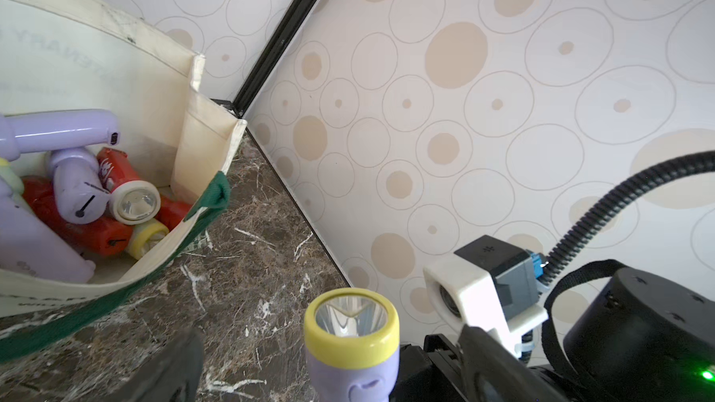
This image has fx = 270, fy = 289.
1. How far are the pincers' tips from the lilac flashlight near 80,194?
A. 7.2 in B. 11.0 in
B
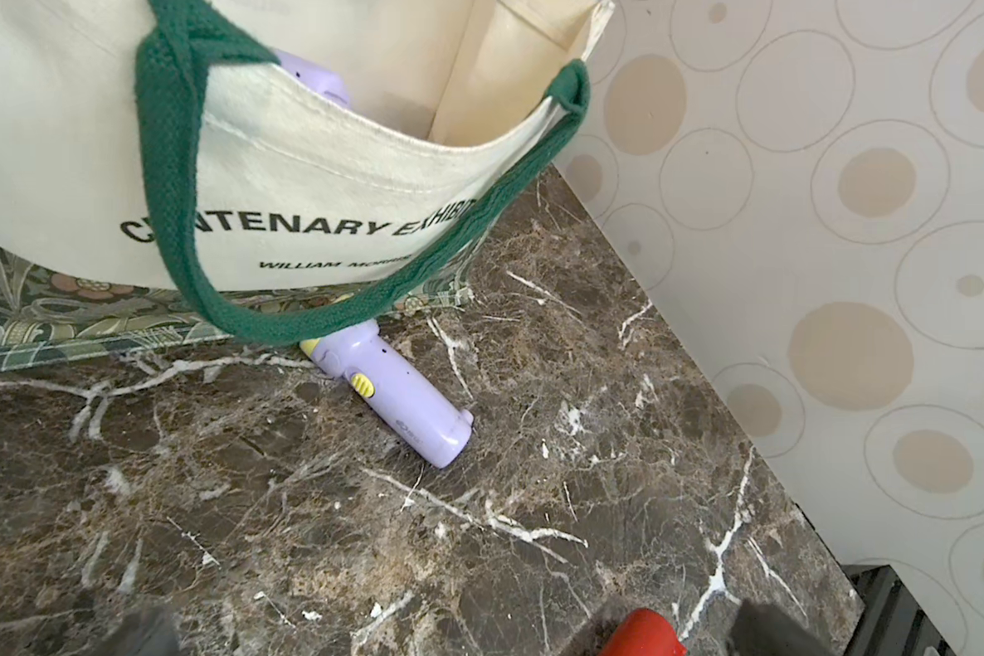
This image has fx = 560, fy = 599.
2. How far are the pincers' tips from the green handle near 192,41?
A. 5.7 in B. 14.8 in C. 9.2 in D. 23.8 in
A
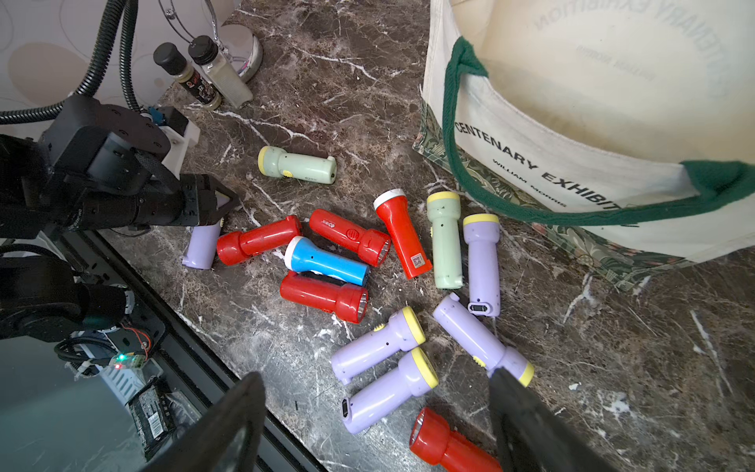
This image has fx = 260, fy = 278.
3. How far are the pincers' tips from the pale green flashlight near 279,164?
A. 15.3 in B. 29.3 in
A
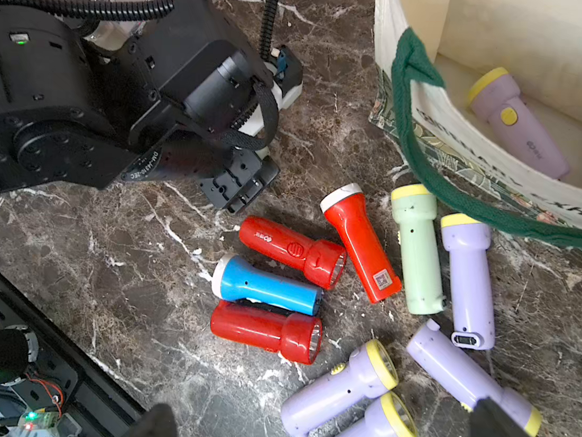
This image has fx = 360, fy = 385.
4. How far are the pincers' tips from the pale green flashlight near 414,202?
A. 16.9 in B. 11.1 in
B
